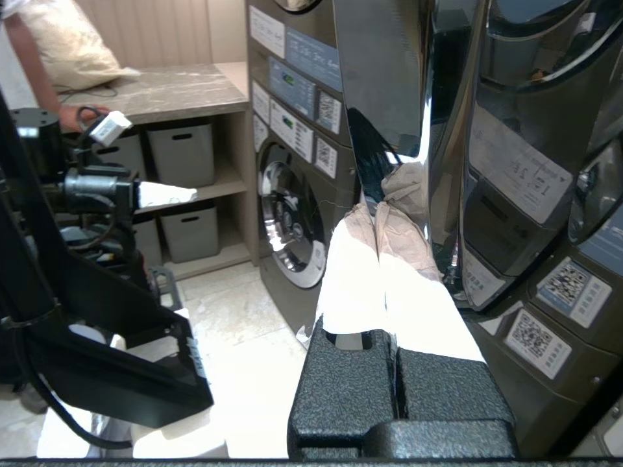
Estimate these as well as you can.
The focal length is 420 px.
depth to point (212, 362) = 1.7 m
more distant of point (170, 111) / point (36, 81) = Point (170, 111)
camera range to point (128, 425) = 0.3 m
